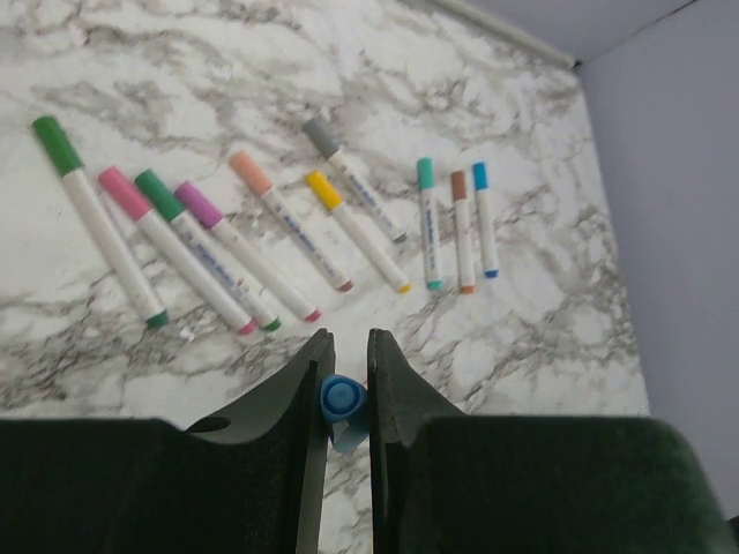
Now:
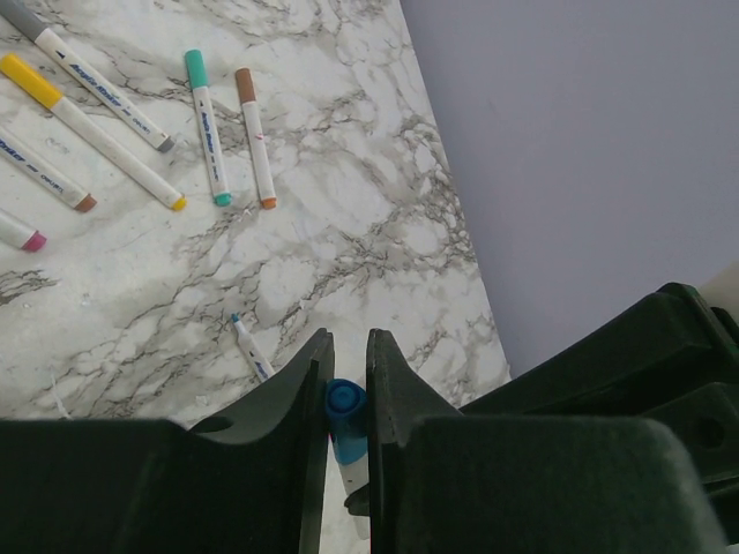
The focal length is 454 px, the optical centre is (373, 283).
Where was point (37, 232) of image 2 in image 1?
[317, 308]
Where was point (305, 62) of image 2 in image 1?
[503, 161]
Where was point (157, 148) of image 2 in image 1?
[394, 240]
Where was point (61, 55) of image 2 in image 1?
[344, 169]
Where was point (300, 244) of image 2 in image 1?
[487, 327]
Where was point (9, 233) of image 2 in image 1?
[300, 307]
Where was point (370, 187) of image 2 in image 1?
[547, 276]
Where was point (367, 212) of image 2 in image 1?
[543, 300]
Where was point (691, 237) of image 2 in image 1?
out of view
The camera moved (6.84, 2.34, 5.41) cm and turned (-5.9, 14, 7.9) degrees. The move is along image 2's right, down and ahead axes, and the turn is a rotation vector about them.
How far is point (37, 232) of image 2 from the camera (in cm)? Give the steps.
Match in image 1: (317, 308)
Lens distortion: small
Without the rotation = (317, 308) rotated by (5.9, -14, -7.9) degrees = (200, 277)
Parallax in x = 200 - 37 = 163 px
Pixels from centre = 200 - 373 = -173 px
Depth = (focal length * move right - pixels from centre * move ahead) / parallax = (454 * 6.84 - (-173) * 5.41) / 163 = (3105.36 - (-935.93)) / 163 = 4041.29 / 163 = 24.8 cm
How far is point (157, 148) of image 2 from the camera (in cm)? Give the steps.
Match in image 1: (394, 240)
Lens distortion: small
Without the rotation = (394, 240) rotated by (5.9, -14, -7.9) degrees = (272, 196)
Parallax in x = 272 - 157 = 115 px
Pixels from centre = 272 - 373 = -101 px
Depth = (focal length * move right - pixels from centre * move ahead) / parallax = (454 * 6.84 - (-101) * 5.41) / 115 = (3105.36 - (-546.41)) / 115 = 3651.77 / 115 = 31.8 cm
